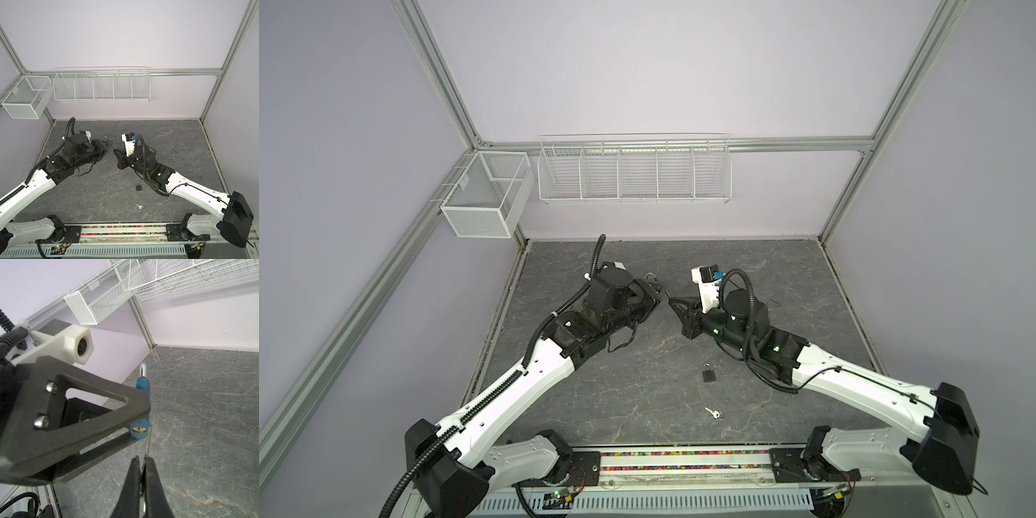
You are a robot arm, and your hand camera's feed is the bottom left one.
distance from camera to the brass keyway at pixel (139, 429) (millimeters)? Approximately 117 millimeters.
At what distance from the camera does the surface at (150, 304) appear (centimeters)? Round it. Depth: 67 centimeters.
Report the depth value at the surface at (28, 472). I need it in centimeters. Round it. Approximately 8 centimeters.
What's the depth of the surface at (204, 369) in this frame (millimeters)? Around 503 millimeters.
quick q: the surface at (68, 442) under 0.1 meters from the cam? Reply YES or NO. YES
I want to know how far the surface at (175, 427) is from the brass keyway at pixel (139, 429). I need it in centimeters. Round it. Roughly 34 centimeters.
